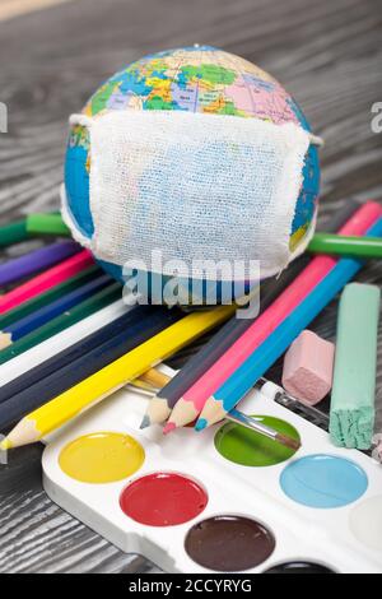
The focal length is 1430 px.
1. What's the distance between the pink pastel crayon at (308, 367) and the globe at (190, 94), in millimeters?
109 mm
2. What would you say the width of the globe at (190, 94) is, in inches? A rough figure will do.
4 in
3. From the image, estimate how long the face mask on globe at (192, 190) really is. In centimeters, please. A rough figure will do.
8 cm
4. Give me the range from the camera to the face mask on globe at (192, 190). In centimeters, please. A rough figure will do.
51 cm
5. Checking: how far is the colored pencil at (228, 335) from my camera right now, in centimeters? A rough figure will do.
53 cm
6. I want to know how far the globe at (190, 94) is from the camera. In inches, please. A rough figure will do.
21 in
